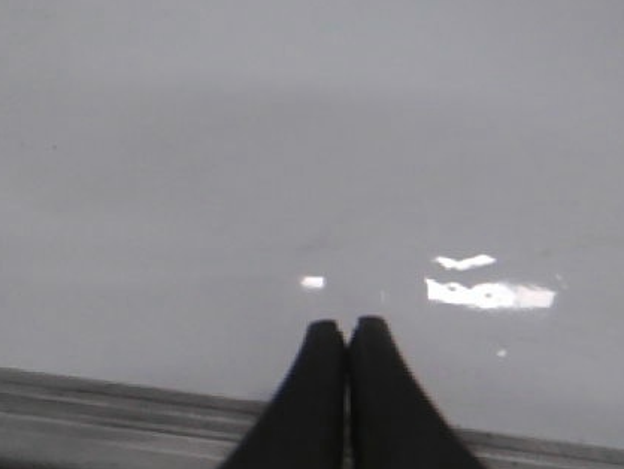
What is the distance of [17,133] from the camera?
21.2 cm

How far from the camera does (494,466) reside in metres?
0.203

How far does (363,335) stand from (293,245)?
0.330 ft

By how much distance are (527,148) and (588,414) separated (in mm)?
74

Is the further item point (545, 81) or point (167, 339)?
point (167, 339)

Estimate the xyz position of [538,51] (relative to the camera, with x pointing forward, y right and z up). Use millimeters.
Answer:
(194, 62, 50)

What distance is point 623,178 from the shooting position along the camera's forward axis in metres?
0.193

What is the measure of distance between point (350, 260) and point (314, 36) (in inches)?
2.52

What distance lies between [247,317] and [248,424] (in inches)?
1.27

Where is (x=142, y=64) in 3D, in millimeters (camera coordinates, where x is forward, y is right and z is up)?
(207, -48, 48)

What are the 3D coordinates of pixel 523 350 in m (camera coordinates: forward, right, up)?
(0.203, 0.058, -0.032)

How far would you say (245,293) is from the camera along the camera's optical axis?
0.211 meters

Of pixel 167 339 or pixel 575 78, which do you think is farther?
pixel 167 339

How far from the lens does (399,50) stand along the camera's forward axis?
20.0 cm

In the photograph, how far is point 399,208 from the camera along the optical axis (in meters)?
0.204

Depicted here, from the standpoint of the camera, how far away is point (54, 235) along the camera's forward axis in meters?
0.213

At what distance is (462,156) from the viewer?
199 millimetres

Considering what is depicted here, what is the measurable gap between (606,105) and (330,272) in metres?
0.089

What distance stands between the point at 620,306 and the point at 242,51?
0.125m

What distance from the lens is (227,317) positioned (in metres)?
0.212
